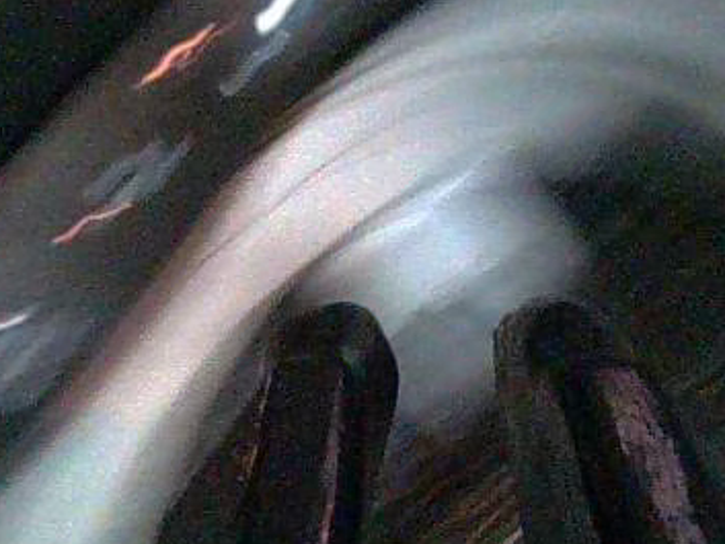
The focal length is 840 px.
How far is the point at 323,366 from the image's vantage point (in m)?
0.083

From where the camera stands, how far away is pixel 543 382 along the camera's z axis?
3.32 inches

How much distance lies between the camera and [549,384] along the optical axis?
8.2cm

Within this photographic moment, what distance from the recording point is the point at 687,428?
72 millimetres

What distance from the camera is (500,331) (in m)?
0.106

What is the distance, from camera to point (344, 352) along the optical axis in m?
0.086

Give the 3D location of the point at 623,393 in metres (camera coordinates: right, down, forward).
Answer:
(0.024, 0.011, 0.076)

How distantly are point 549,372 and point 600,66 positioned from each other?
32.4 centimetres

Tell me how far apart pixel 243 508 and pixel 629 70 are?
1.120ft

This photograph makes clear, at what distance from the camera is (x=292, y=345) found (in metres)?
0.088

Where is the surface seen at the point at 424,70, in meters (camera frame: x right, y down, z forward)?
(0.031, -0.103, 0.429)

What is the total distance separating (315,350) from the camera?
0.086 m

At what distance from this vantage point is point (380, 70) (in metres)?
0.433

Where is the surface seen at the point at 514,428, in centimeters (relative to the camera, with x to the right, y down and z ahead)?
(1.8, 1.9, 10.0)
